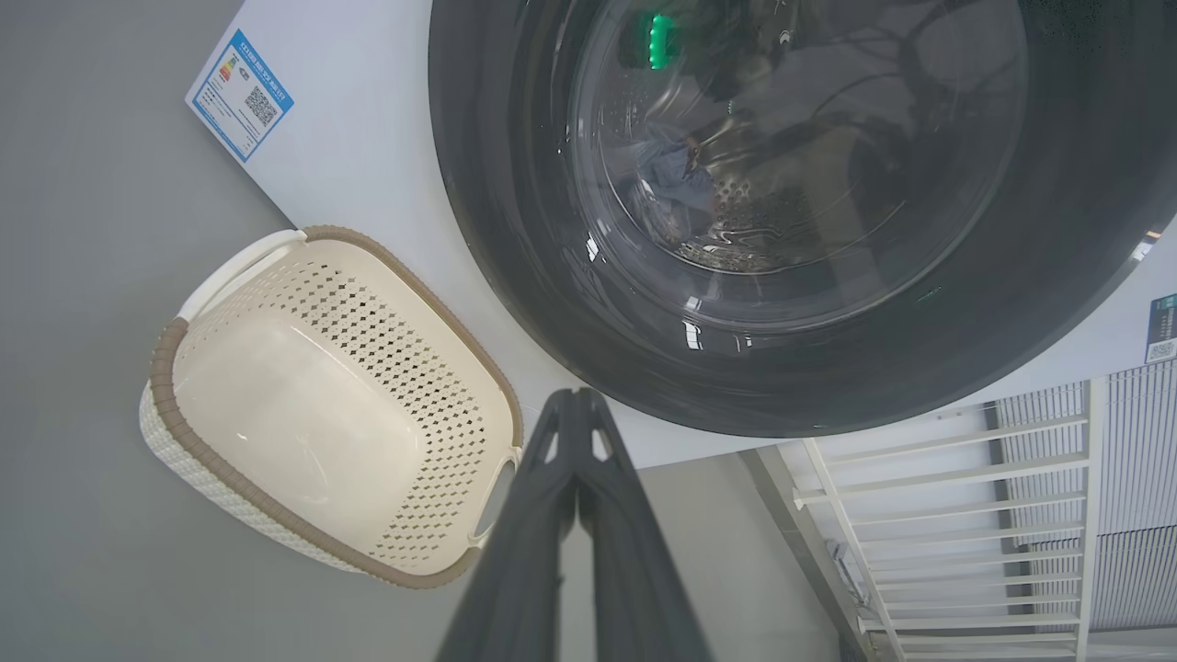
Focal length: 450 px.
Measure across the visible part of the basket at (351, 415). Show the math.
Physical size ≈ 29.3 cm
Endpoints: (193, 294), (481, 515)
Apparent size = sqrt((481 - 193)^2 + (515 - 294)^2) = 363 px
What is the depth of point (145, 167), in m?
0.375
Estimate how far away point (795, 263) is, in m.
0.372
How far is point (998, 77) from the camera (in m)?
0.245
